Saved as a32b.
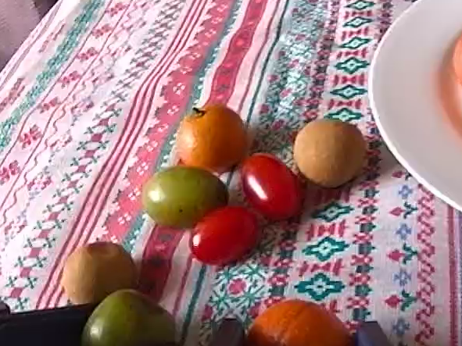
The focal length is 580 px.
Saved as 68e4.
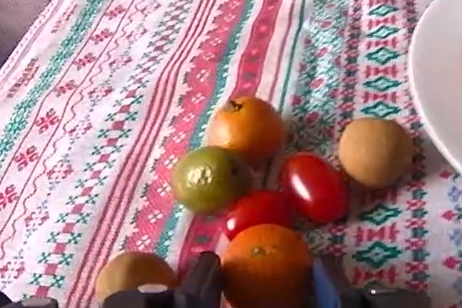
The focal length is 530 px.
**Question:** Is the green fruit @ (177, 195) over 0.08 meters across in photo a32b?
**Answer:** No.

